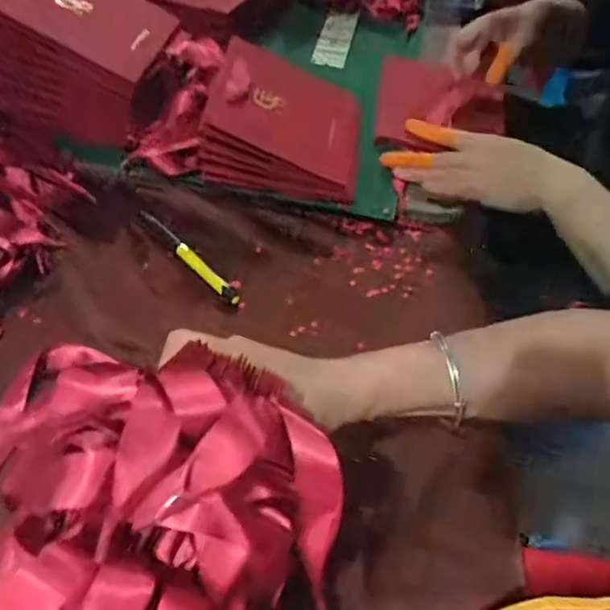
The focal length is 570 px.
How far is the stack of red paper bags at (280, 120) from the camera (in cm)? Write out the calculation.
Edge pixels: (239, 37), (239, 187)
Physical span across the line of sight ≈ 13.8 cm
Span in the image = 187 - 37 = 150 px
Depth = focal length * physical span / span in the image = 570 * 13.8 / 150 = 52.4 cm
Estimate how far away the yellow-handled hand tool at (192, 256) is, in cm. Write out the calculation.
Edge pixels: (141, 210), (239, 304)
Physical span across the line of sight ≈ 11.5 cm
Span in the image = sqrt((239 - 141)^2 + (304 - 210)^2) = 136 px
Depth = focal length * physical span / span in the image = 570 * 11.5 / 136 = 48.2 cm
